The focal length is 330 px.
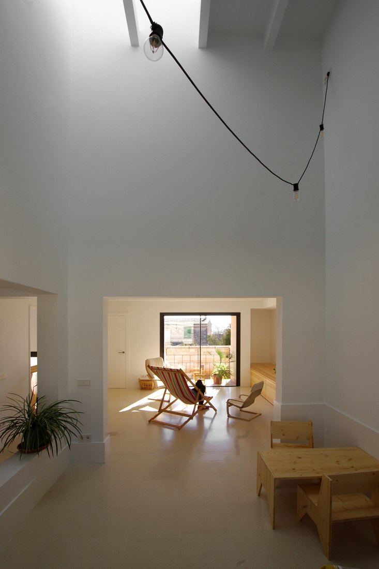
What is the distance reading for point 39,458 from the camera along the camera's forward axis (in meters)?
3.57

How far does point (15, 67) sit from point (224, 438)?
539cm

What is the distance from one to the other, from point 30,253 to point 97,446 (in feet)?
8.88

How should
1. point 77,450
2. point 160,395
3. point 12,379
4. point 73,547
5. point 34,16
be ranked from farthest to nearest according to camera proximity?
point 160,395, point 12,379, point 77,450, point 34,16, point 73,547

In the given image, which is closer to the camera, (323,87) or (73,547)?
(73,547)

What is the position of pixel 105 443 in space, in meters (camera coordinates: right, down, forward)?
(-1.12, 2.11, 4.45)

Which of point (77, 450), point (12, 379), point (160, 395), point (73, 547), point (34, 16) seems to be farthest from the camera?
point (160, 395)

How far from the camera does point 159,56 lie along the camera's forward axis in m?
2.18

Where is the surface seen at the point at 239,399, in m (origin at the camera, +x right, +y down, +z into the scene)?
(1.07, 2.47, 7.20)

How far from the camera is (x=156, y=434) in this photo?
17.9 ft

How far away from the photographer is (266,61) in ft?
15.9

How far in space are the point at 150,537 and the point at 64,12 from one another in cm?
622

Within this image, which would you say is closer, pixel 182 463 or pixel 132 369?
pixel 182 463

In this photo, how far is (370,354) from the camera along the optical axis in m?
3.58

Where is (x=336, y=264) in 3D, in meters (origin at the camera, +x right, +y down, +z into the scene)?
(1.92, -0.26, 4.36)

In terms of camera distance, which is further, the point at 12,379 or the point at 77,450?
the point at 12,379

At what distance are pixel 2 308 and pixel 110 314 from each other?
3370 mm

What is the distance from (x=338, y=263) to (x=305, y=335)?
42.4 inches

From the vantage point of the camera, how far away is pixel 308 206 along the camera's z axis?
4.67 metres

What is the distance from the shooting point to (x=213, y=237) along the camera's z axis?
181 inches

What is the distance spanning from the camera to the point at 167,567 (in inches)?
103

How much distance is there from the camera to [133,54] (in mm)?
4711

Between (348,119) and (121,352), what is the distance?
710 centimetres
